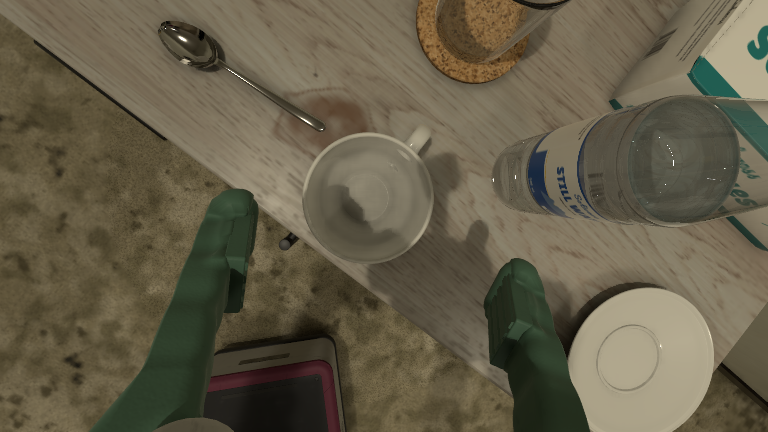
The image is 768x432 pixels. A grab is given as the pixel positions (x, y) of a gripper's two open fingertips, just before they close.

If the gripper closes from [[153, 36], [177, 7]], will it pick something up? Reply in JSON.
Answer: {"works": false, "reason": "slips"}

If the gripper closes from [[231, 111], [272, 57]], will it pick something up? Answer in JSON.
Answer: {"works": true}

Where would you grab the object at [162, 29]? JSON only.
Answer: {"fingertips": [[223, 89], [245, 59]]}

